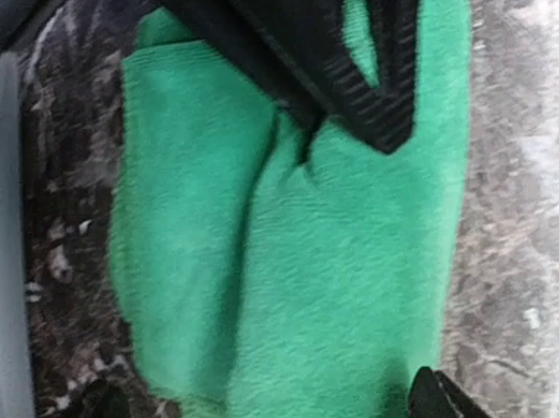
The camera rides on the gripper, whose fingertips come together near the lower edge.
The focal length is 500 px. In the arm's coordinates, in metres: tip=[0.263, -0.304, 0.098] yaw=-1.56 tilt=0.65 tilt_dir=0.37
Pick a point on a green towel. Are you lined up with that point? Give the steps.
Green towel: pixel (280, 260)
Spot straight below the gripper: (290, 376)
Gap right in the picture: about -0.004 m
Gap up in the picture: about 0.028 m
Picture right, in the arm's axes = (cos(yaw), sin(yaw)) = (cos(-1.56), sin(-1.56)) = (0.011, -1.000)
Picture up, in the arm's axes = (-sin(yaw), cos(yaw)) = (1.000, 0.011)
Move = gap right * picture right + gap up * picture up = -0.004 * (0.011, -1.000) + 0.028 * (1.000, 0.011) = (0.028, 0.004) m
Target = tip + move = (0.263, -0.304) + (0.028, 0.004) = (0.291, -0.300) m
Distance to move = sqrt(0.028^2 + 0.004^2) = 0.028 m
Lined up (within 0.02 m)? 0.028 >= 0.02, so no
